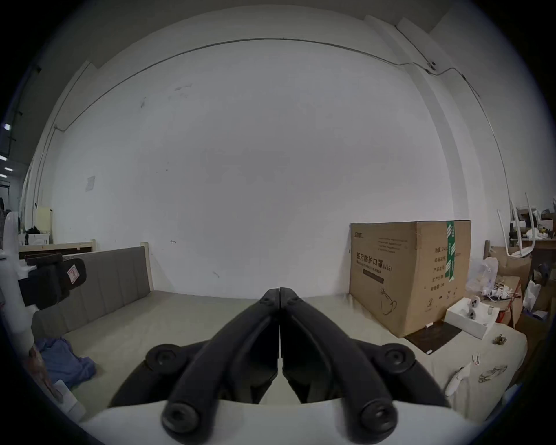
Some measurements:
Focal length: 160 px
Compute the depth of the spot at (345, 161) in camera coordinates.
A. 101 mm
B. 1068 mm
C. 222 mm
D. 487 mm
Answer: B.
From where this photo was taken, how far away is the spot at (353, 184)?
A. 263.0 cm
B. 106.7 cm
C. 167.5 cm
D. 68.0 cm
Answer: B.
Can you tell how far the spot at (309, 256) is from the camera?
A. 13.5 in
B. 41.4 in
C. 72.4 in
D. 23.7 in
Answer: B.
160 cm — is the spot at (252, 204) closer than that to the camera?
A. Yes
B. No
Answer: A.
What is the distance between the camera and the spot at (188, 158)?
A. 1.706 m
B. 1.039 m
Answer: B.
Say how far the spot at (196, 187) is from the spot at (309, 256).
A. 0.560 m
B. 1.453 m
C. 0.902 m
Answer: C.
